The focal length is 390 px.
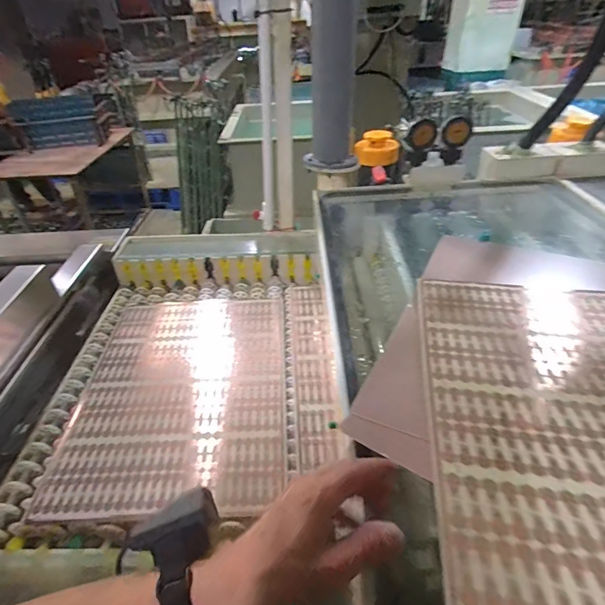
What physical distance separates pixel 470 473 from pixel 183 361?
0.592 metres

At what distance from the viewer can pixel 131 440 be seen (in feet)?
2.164

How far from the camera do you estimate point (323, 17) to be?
96.4cm

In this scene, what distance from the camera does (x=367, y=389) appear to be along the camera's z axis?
19.39 inches

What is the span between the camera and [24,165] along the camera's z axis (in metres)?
2.040

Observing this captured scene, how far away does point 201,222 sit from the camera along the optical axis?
272.9 cm

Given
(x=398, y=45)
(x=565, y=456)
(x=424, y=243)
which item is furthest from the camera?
(x=398, y=45)

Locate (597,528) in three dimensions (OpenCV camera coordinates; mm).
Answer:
(238, 183, 333)

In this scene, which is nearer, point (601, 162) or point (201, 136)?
point (601, 162)

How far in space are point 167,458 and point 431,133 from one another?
3.235ft

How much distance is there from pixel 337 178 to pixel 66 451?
0.958 m

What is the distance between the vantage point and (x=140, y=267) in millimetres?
1048

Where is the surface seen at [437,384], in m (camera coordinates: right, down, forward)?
(0.164, 0.100, 0.490)

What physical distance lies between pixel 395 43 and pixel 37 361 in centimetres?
194.4

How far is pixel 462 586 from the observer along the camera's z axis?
296 mm

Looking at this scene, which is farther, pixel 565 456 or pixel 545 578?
pixel 565 456

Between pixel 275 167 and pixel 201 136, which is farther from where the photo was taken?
pixel 201 136

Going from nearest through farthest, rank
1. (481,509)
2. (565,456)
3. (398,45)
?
(481,509) < (565,456) < (398,45)

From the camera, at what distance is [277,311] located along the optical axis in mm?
937

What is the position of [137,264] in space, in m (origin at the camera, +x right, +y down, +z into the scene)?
(-0.451, -0.105, 1.041)

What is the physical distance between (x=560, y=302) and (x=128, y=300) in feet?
3.048

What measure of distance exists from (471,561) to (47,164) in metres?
2.714

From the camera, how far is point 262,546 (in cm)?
30.3
